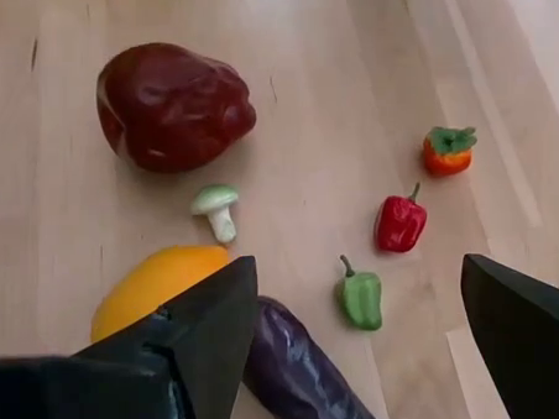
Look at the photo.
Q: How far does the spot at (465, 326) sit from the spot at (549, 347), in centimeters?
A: Approximately 19.8 cm
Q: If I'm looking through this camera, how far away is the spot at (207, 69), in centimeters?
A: Approximately 22.7 cm
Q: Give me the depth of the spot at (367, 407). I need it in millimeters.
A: Approximately 227 mm
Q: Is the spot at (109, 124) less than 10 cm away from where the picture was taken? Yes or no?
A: No
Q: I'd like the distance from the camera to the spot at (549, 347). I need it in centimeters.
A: Approximately 6.5 cm
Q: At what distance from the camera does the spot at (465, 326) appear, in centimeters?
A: Approximately 24.2 cm
